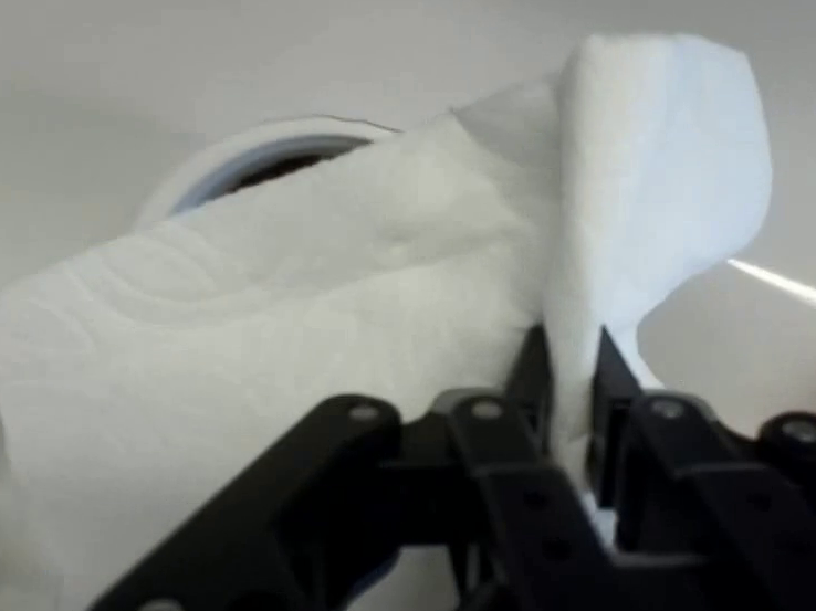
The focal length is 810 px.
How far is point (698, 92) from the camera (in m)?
0.17
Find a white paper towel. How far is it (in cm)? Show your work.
Position in the image: (363, 278)
Edge pixels: (26, 489), (769, 174)
Size in pixels = √((769 − 26)² + (489 − 174)²) = 807 px
Physical size ≈ 17.0 cm
Depth = focal length × physical size / size in pixels = 810 × 17.0 / 807 = 17.1 cm
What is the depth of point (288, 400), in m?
0.17
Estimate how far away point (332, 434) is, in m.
0.12
